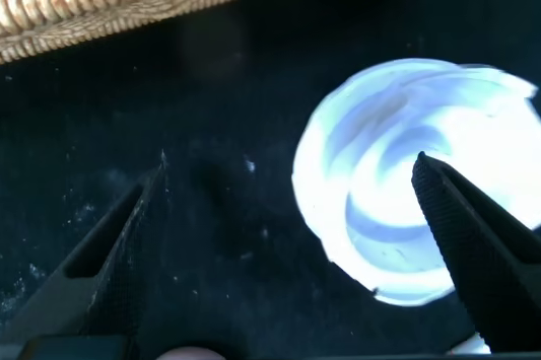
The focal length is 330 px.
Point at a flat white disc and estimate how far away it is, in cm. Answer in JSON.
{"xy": [379, 183], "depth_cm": 13.5}
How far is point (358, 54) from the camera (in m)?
0.140
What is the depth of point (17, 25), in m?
0.069
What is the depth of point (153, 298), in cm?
17.7
